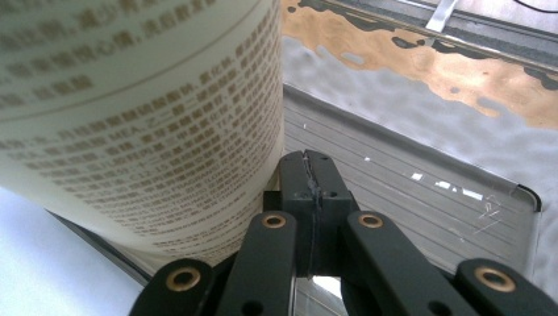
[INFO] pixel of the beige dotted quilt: no beige dotted quilt in this image
[INFO] the tray near x=423, y=198 depth from viewpoint: 173 mm
